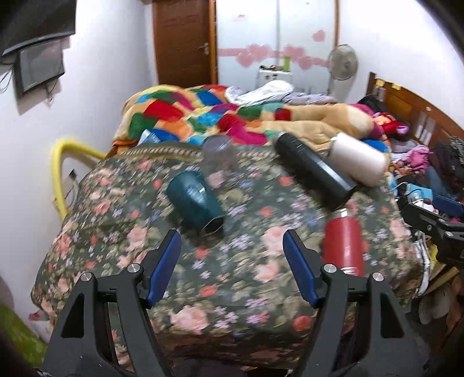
Q: From the camera's angle, does the black tumbler head right if it's pushed away from the teal hexagonal cup? Answer in JSON.
A: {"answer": "yes"}
Q: In the camera view, does sliding the teal hexagonal cup toward the white flask mean moving it left or right? Answer in JSON.
A: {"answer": "right"}
Q: Which way must the camera pan, right or left, for the white flask to leave the frame without ever passing the middle? Answer in JSON.
A: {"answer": "left"}
